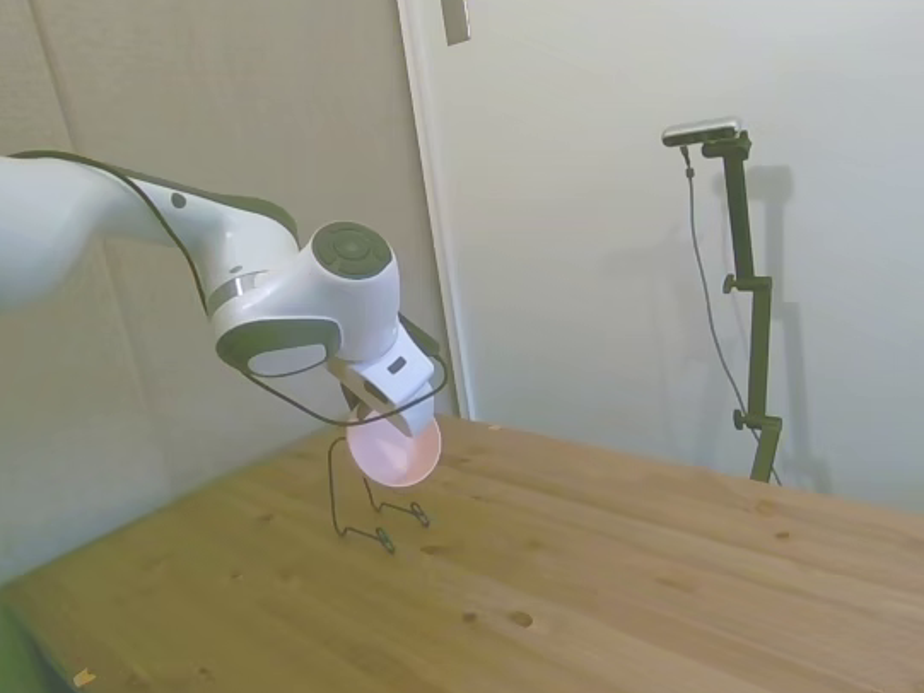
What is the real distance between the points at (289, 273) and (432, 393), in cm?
22.0
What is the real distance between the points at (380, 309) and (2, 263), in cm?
29.2
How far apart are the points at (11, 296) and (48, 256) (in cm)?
3.5
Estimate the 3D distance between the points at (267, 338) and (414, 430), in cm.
21.8
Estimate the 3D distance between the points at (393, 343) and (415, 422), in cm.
9.6
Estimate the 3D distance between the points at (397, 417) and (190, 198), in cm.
31.2
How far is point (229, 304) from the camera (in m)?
0.599
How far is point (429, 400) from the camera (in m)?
0.738
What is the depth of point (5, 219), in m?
0.423
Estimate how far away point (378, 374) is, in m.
0.697
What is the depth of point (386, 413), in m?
0.771
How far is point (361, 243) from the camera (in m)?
0.609
